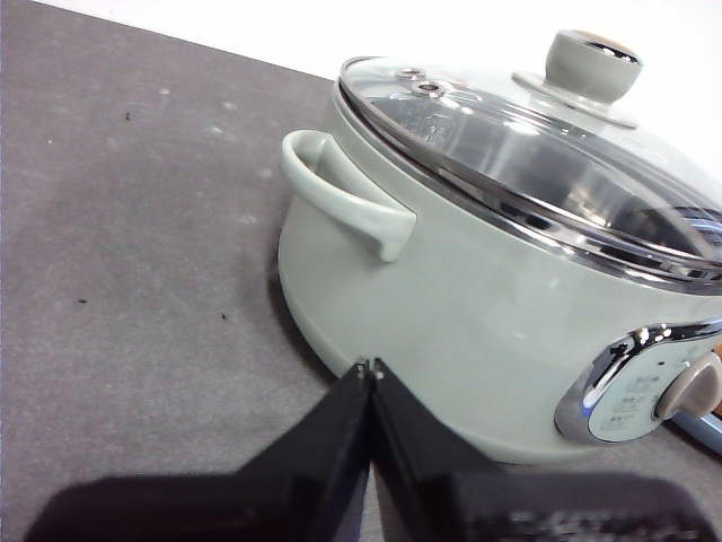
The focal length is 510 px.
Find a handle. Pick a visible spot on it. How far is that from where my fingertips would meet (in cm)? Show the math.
Where the fingertips would meet: pixel (369, 375), depth ~ 13.3 cm
Handle: pixel (372, 213), depth ~ 19.5 cm
Forward = object depth - fingertip depth = 19.5 - 13.3 = 6.2 cm
Right of the fingertips ~ 0.1 cm
Down from the fingertips ~ -4.9 cm
Total distance = sqrt(forward**2 + right**2 + down**2) = sqrt(6.2**2 + 0.1**2 + (-4.9)**2) = 7.9 cm
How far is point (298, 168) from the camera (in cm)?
20.3
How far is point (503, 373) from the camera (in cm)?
21.6
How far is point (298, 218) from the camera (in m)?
0.274
